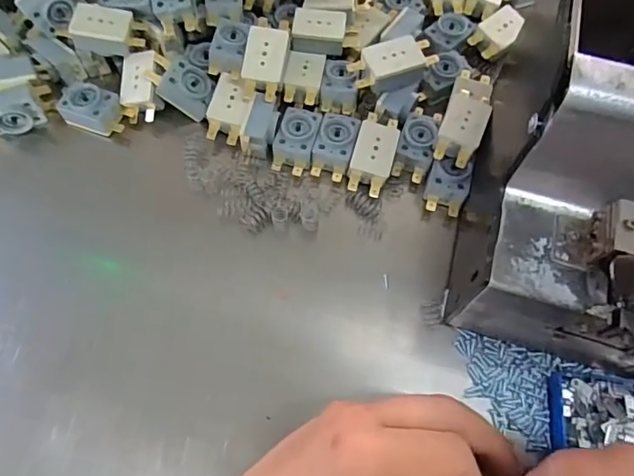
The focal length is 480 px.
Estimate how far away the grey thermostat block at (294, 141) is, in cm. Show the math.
Endpoints: (309, 111), (293, 174)
Real span ≈ 4.5 cm
Span in pixels = sqrt((309 - 293)^2 + (174 - 111)^2) = 65 px
Distance from the camera = focal length * real span / span in pixels = 480 * 4.5 / 65 = 33.2 cm
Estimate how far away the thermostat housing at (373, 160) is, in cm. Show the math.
Endpoints: (392, 119), (370, 196)
Real span ≈ 5.5 cm
Span in pixels = sqrt((392 - 370)^2 + (196 - 119)^2) = 80 px
Distance from the camera = focal length * real span / span in pixels = 480 * 5.5 / 80 = 33.0 cm
